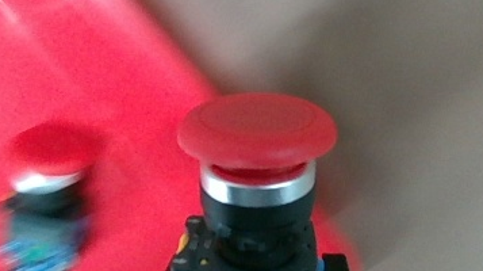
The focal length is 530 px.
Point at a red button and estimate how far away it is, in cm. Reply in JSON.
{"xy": [252, 129], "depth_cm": 13.5}
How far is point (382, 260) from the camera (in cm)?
30.3
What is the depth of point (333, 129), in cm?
14.0
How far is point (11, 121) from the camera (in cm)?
27.0
